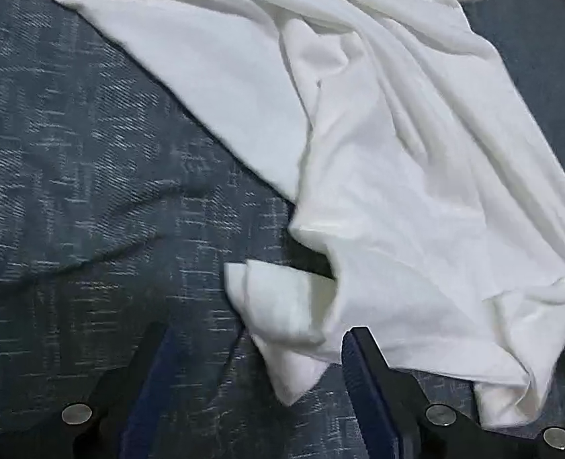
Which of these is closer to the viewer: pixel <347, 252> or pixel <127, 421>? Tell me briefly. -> Pixel <127, 421>, by the look of it.
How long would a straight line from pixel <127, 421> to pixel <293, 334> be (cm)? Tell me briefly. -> Somewhere around 10.7 cm.
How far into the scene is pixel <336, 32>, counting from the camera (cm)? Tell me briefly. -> 23.3 cm from the camera.
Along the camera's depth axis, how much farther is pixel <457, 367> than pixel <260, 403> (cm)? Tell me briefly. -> About 4.8 cm further away.
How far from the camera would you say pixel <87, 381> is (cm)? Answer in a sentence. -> It's 14.0 cm away.
